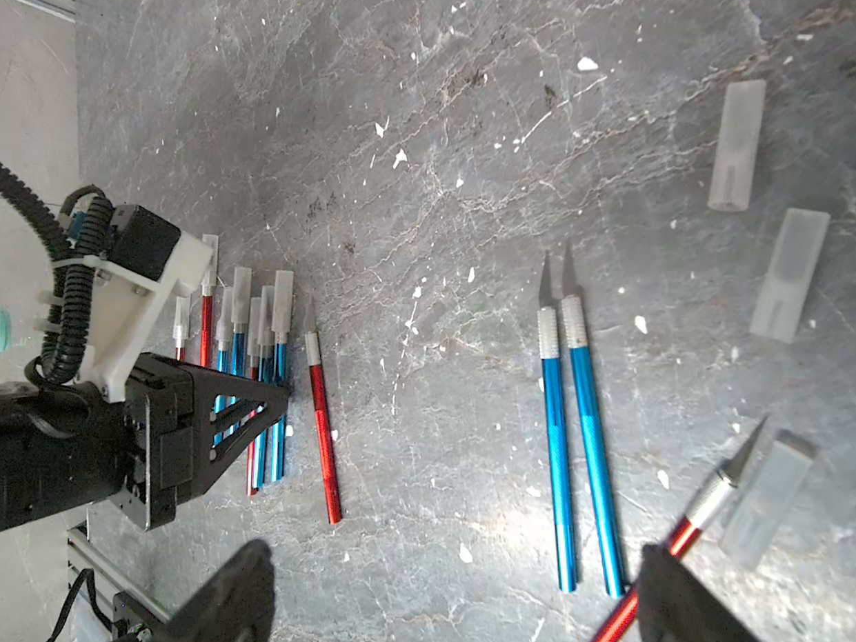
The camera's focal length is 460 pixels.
<question>Sideways adjustment for the bare red knife at pixel (614, 630)?</question>
<answer>Right by 6.2 centimeters.</answer>
<question>How far past the fingertips, in the pointing direction, is the bare red knife at pixel (614, 630)?</question>
<answer>5.1 centimeters.</answer>
<question>From the hand camera, give the bare red knife at pixel (614, 630)'s vertical offset from the gripper centerline.</question>
<answer>Down by 11.0 centimeters.</answer>
